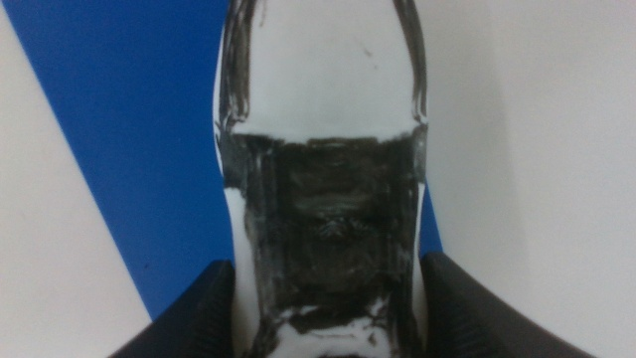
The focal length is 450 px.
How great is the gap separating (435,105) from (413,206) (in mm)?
34

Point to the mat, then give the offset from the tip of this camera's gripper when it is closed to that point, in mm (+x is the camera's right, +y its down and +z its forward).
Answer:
(130, 118), offset (-58, -49, 12)

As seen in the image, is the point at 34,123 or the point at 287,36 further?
the point at 34,123

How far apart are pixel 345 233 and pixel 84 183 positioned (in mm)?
88

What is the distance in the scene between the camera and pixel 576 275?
17.2 cm

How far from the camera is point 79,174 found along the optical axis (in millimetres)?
134

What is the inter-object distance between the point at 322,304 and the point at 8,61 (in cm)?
10.7

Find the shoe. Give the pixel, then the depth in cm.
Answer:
[323,199], 9.1 cm

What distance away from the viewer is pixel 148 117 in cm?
13.2

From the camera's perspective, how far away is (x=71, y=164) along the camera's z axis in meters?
0.13

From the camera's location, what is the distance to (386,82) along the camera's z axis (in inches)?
3.70

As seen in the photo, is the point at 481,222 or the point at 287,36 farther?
the point at 481,222

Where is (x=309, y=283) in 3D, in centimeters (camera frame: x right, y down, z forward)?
(-0.2, 2.1, 9.0)

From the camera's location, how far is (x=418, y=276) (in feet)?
0.39

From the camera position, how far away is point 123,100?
0.424 feet

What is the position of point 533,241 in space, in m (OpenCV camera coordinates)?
(0.078, 0.023, 0.164)

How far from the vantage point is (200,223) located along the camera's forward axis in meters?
0.14

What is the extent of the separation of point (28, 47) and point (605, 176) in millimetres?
187

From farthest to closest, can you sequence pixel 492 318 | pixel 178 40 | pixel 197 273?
1. pixel 197 273
2. pixel 178 40
3. pixel 492 318
